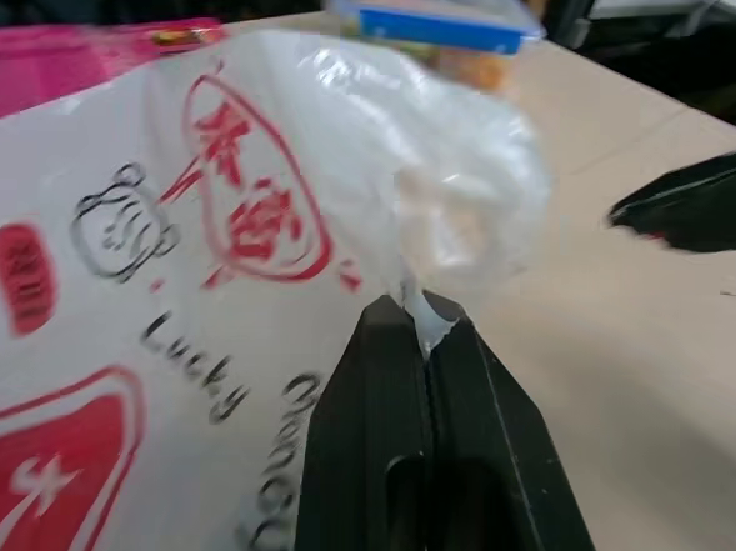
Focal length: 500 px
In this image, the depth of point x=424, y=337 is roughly 0.074m.
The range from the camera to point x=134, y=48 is 0.360m.
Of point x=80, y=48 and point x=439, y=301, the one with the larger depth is point x=80, y=48.
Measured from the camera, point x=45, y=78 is 0.305m away.
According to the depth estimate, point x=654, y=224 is 0.135m from the camera.
